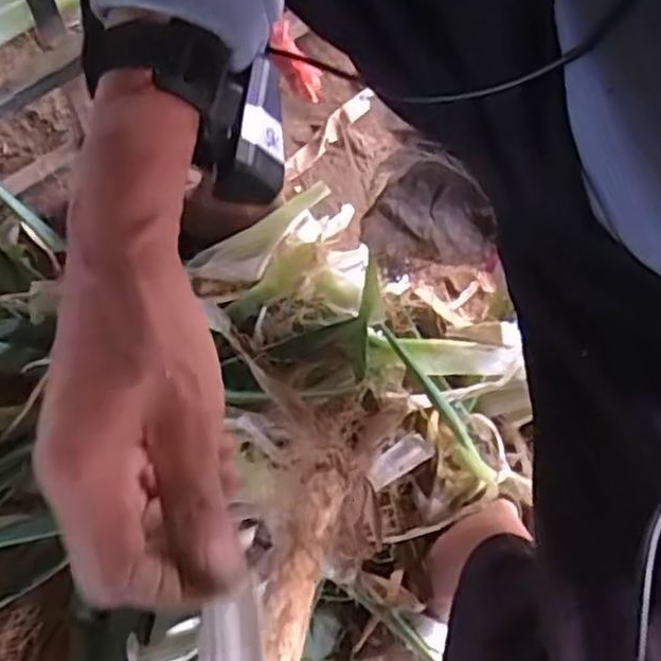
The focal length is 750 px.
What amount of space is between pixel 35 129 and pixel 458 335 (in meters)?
0.60

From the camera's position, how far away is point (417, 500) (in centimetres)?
72.1

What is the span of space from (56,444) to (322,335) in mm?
459

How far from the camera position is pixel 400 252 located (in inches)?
23.86

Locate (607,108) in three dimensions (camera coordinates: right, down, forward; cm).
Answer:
(14.4, -11.9, 39.9)

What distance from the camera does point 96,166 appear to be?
27.6 cm

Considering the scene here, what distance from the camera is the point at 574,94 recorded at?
41.6cm

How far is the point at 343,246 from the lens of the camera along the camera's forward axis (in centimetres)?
87.3

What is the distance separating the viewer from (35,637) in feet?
2.35

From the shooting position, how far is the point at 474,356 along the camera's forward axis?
29.09 inches

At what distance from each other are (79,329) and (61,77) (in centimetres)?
54.1

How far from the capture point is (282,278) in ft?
2.37

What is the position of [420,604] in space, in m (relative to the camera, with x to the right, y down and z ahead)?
(0.075, 0.235, 0.685)

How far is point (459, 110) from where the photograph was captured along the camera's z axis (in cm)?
47.7

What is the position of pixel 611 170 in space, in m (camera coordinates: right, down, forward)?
(0.147, -0.088, 0.404)
